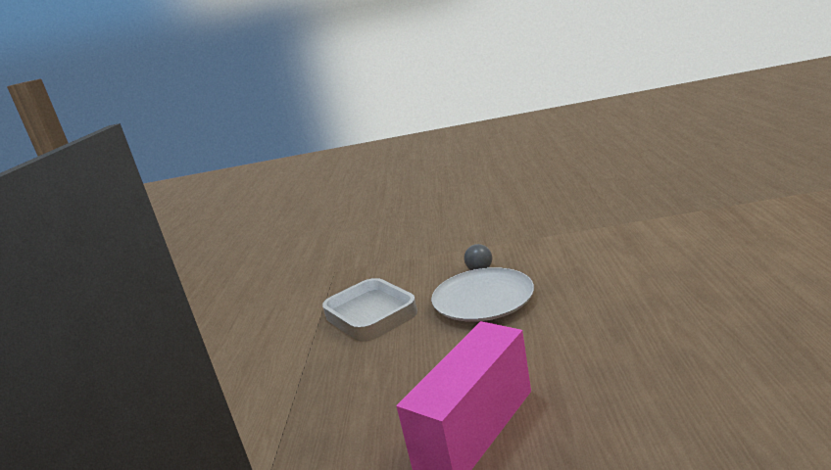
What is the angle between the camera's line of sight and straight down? 68°
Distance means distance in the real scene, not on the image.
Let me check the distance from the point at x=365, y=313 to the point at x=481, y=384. 0.327 m
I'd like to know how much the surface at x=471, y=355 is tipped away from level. 0°
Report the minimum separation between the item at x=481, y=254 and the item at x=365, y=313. 0.108 m
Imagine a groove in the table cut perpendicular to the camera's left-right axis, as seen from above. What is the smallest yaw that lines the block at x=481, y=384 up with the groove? 41°
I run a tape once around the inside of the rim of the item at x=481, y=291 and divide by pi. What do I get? 0.138 m
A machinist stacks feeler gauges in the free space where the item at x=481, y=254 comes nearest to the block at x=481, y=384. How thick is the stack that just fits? 0.252 m
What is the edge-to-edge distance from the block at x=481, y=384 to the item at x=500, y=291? 0.107 m
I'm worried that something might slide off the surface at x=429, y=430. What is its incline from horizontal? 90°
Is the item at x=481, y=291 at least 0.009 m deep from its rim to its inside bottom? yes
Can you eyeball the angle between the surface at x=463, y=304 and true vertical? 90°
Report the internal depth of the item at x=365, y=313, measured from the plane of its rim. 0.017 m
